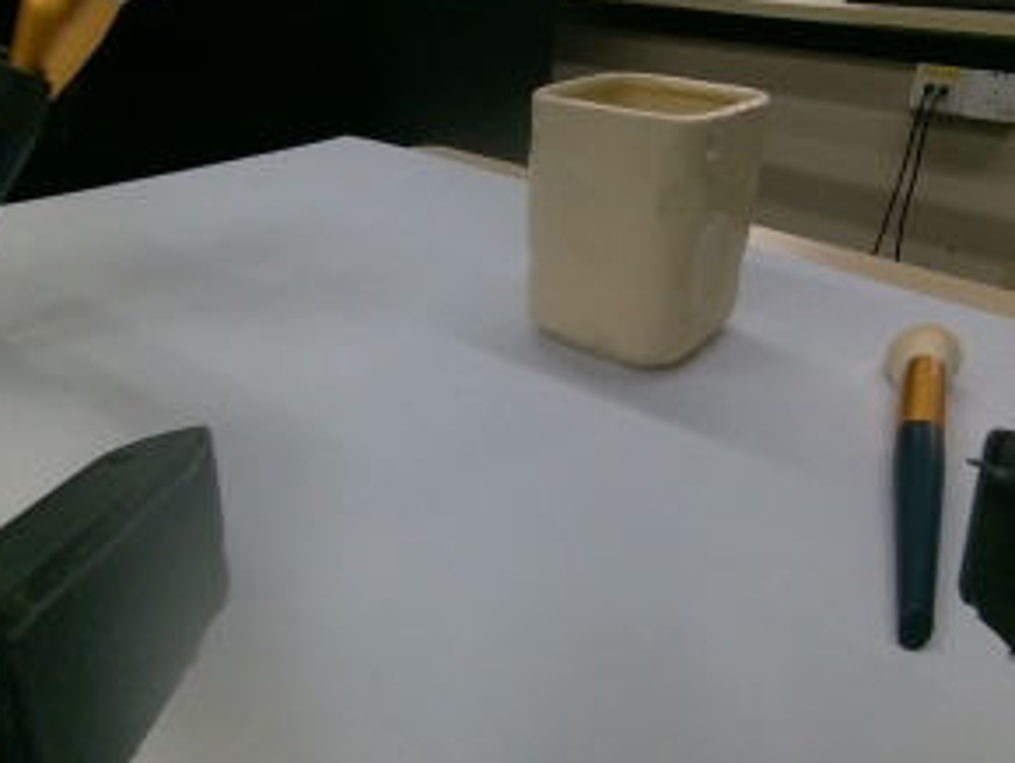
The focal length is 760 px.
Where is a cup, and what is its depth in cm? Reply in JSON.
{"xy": [645, 141], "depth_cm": 28.0}
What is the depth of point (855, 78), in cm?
137.2
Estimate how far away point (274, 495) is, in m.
0.26
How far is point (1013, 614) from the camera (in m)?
0.08
